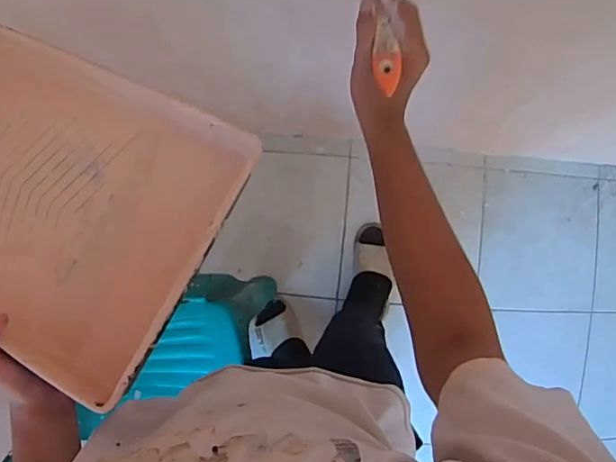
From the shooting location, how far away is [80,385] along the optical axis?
490 millimetres

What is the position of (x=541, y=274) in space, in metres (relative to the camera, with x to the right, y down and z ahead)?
(0.659, 0.130, 1.455)

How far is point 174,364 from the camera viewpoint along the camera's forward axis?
1043 millimetres

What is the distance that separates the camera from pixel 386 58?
0.523m

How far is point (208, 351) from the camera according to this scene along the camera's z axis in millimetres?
1064

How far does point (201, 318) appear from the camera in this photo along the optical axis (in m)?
1.071

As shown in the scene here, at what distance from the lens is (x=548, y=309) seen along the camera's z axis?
4.731 feet

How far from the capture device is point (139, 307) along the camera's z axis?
0.509 meters

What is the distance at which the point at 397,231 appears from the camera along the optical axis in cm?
54.9

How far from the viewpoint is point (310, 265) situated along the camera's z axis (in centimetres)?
151.9
